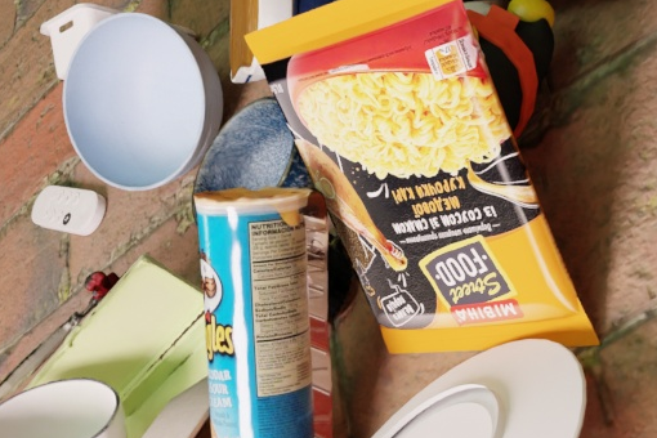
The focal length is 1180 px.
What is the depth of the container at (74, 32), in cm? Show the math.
Opposite edges: (115, 9), (56, 77)
Actual span ≈ 8.4 cm
Span in the image = √((115 - 56)² + (77 - 9)²) = 90 px
Distance from the camera = focal length × actual span / span in the image = 1180 × 8.4 / 90 = 110.1 cm
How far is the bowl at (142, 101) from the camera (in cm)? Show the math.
Opposite edges: (142, 13), (142, 191)
Actual span ≈ 15.4 cm
Span in the image = 191 - 13 = 178 px
Distance from the camera = focal length × actual span / span in the image = 1180 × 15.4 / 178 = 102.1 cm
